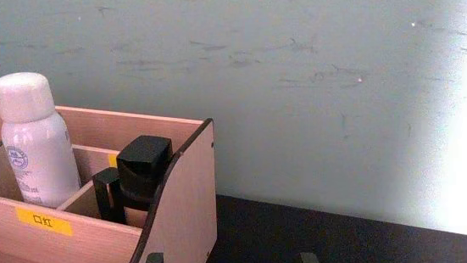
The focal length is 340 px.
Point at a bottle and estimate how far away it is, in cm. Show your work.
Location: (34, 130)
Edges: (14, 74), (58, 205)
Span in the image = √((58 − 14)² + (205 − 74)²) = 138 px
True span ≈ 10.0 cm
Depth = focal length × true span / span in the image = 340 × 10.0 / 138 = 24.6 cm
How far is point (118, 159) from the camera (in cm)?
21.7
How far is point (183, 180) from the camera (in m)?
0.25
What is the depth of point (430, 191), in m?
0.35
